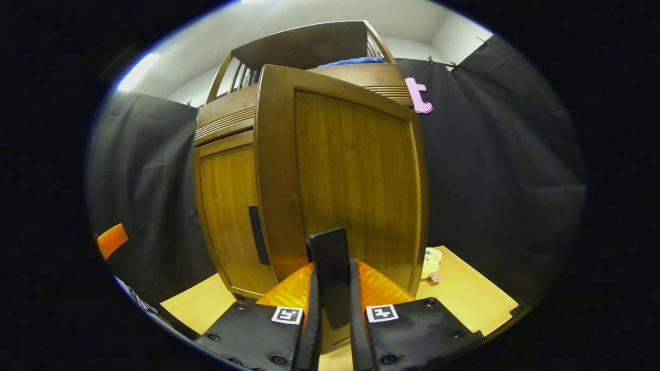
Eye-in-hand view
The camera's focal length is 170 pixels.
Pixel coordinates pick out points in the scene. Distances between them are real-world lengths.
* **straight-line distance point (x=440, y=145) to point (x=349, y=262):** 42.5 cm.
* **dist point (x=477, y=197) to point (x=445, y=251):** 21.3 cm.
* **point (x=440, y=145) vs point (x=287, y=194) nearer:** Point (x=287, y=194).
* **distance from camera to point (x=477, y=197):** 36.9 cm.
